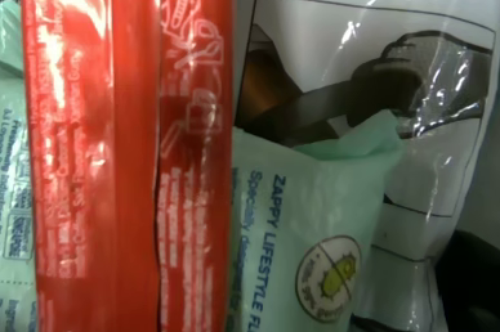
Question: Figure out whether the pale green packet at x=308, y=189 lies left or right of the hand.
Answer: right

